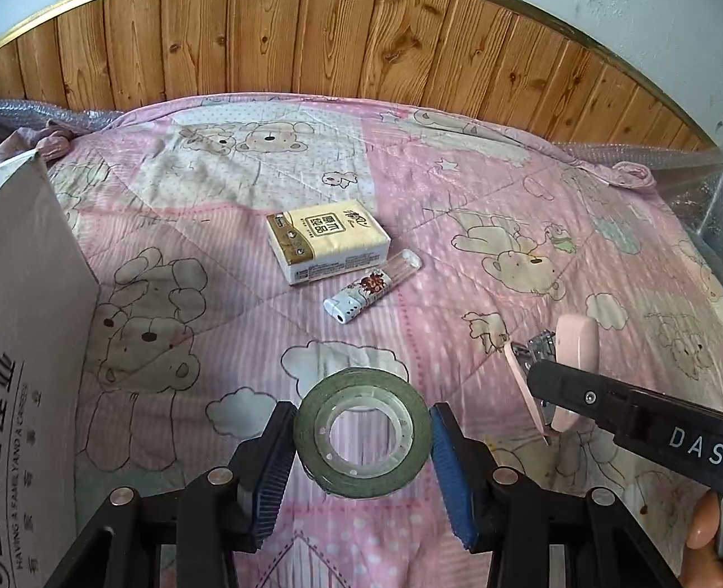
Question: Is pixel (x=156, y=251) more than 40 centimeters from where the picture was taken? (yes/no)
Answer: No

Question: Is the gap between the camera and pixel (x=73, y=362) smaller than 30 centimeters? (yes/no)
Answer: Yes

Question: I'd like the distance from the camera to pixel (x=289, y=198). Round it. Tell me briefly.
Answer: About 29 centimeters from the camera.

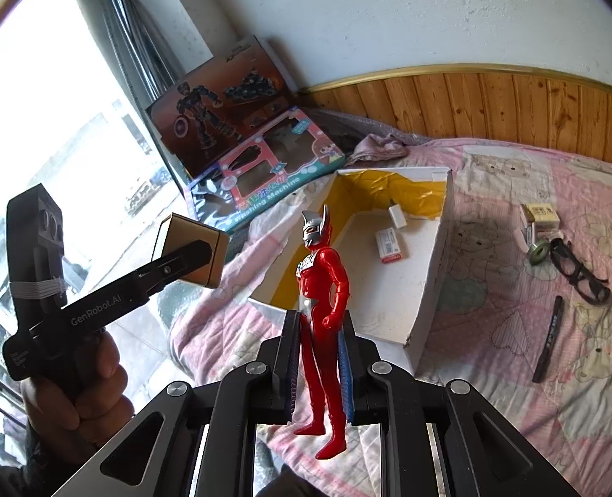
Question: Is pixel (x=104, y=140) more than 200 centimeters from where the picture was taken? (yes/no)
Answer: Yes

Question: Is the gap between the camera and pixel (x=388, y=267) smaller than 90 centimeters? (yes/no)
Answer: Yes

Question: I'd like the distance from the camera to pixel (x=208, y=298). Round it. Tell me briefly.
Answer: About 56 centimeters from the camera.

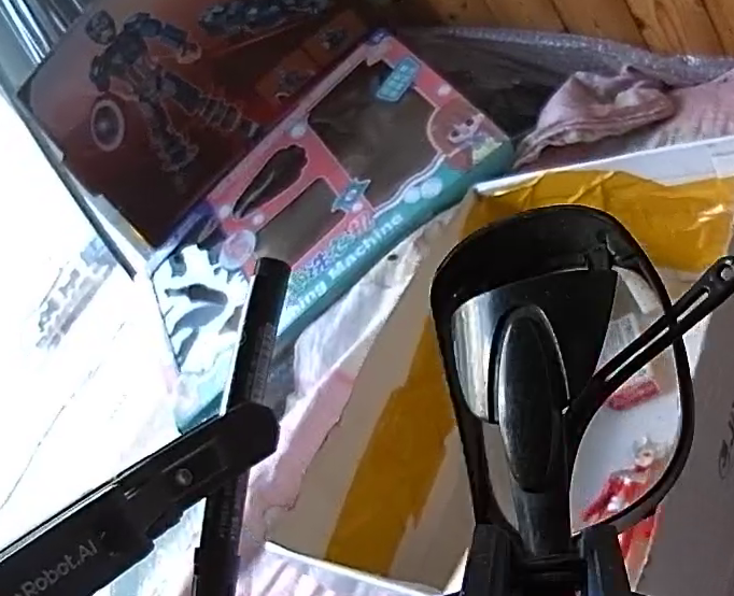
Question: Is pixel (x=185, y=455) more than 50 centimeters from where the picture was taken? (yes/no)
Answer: No

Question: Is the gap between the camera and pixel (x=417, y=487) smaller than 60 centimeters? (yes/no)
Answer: Yes

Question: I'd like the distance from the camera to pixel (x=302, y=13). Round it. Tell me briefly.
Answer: About 84 centimeters from the camera.

